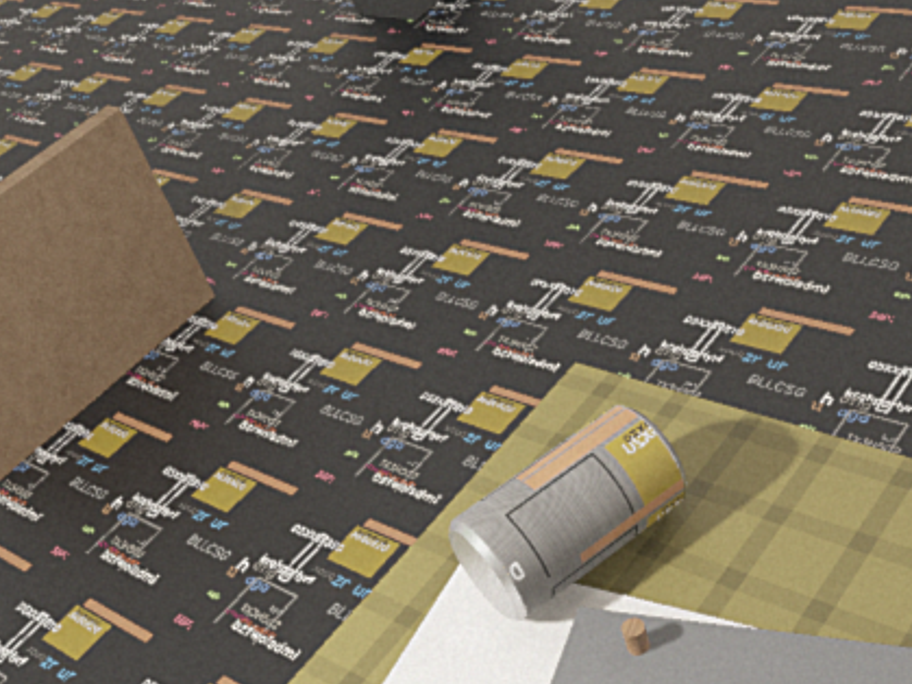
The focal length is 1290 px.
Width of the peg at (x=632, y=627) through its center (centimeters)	1.2
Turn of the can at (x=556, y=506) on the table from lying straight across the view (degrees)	34
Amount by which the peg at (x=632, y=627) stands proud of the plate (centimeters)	1.6
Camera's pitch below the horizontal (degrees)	36
